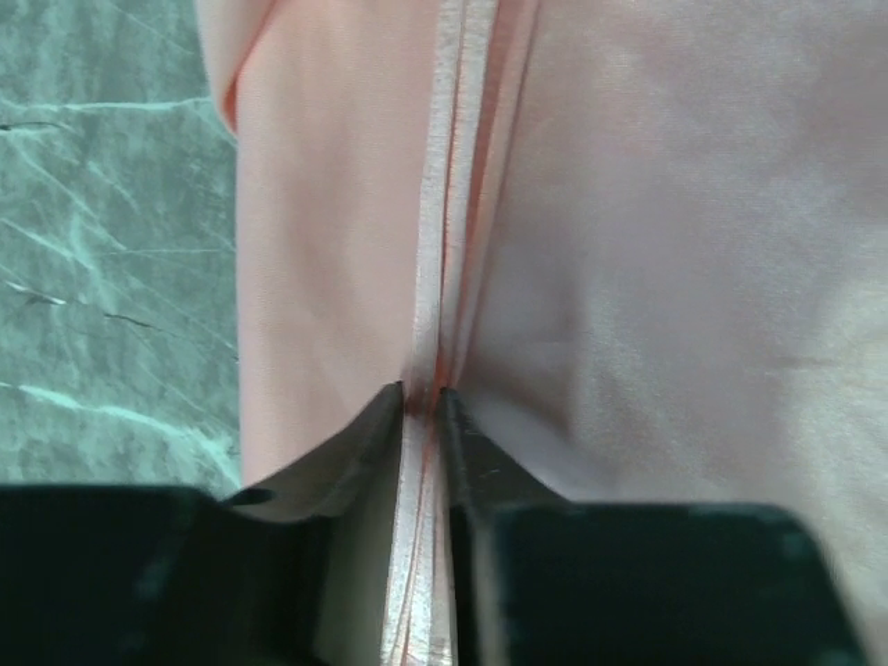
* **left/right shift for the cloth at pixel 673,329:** Right by 6 centimetres.
